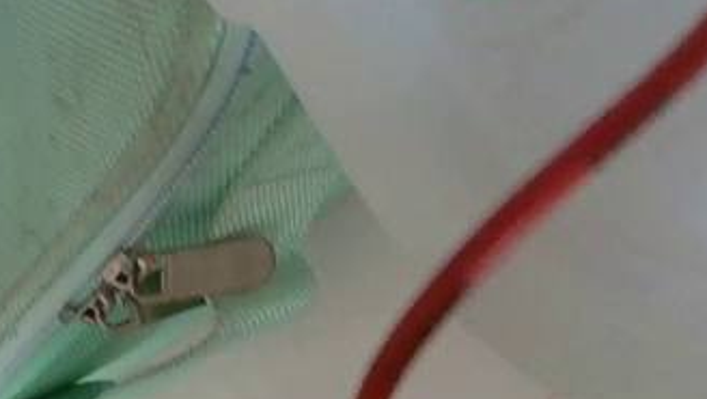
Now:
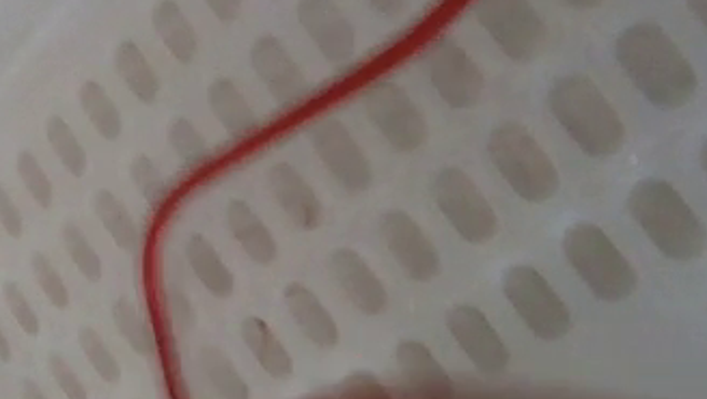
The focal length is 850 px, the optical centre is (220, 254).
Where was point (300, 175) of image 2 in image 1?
out of view
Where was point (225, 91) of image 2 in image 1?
out of view
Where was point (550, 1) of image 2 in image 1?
out of view
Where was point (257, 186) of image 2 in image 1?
out of view
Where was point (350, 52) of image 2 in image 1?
out of view
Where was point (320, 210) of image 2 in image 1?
out of view
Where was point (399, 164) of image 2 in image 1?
out of view
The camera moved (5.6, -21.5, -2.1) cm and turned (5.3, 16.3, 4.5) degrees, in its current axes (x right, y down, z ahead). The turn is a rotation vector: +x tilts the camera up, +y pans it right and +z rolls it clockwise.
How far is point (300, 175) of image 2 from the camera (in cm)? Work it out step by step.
In image 1: out of view, so can't triangulate
Estimated depth ≈ 12.0 cm
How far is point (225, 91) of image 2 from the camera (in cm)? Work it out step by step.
In image 1: out of view, so can't triangulate
Estimated depth ≈ 12.3 cm
